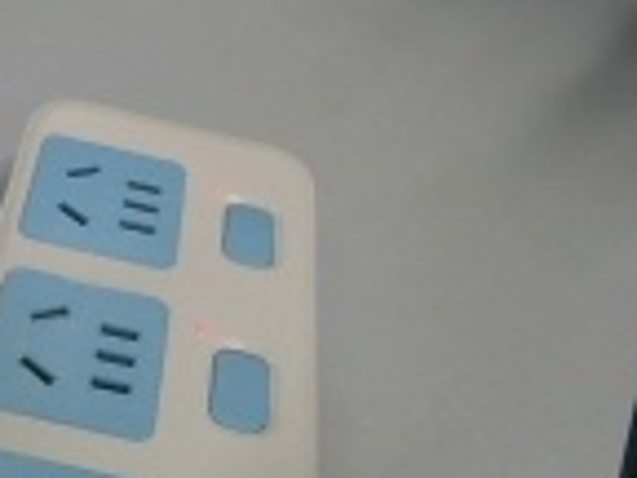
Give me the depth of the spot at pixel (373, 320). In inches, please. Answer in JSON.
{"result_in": 10}
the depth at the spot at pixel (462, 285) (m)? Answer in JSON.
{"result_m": 0.27}
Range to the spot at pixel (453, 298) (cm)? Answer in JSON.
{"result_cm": 27}
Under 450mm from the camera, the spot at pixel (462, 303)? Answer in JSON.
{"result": true}
